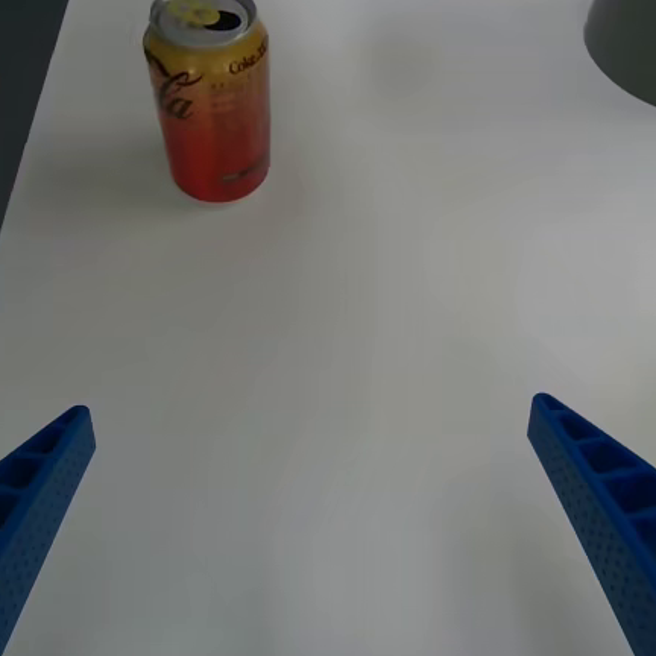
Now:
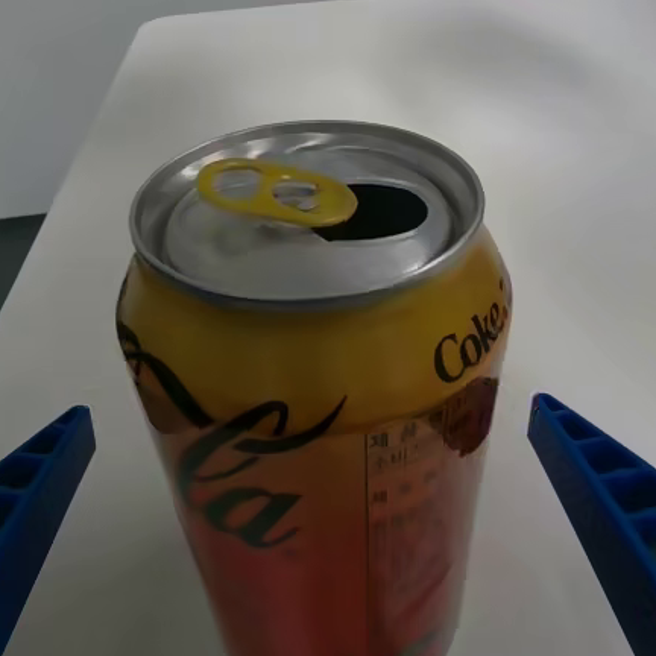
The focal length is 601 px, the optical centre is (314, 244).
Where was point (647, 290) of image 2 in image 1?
[425, 73]
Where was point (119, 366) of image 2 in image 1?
[129, 75]
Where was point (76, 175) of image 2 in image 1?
out of view
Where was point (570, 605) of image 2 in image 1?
[313, 189]
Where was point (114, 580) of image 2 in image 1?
[130, 161]
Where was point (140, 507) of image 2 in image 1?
[141, 137]
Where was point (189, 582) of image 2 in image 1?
[161, 164]
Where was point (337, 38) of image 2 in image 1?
out of view
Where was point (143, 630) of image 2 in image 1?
[142, 177]
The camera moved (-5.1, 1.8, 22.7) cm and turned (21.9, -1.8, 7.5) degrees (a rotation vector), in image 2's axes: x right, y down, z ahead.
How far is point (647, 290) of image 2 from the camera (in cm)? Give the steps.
In image 1: (425, 73)
Lens distortion: small
Without the rotation = (425, 73) rotated by (-21.9, 1.8, -7.5) degrees = (433, 293)
Shift in x = 433 - 647 = -214 px
Pixels from centre = 433 - 314 = 119 px
Depth = (focal length × move right - pixels from centre × move ahead) / shift = (601 × (-5.1) - 119 × 22.7) / (-214) = (-3065.1 - 2701.3) / (-214) = -5766.4 / (-214) = 26.9 cm
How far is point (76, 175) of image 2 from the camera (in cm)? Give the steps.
In image 1: out of view, so can't triangulate
Depth ≈ 39.5 cm
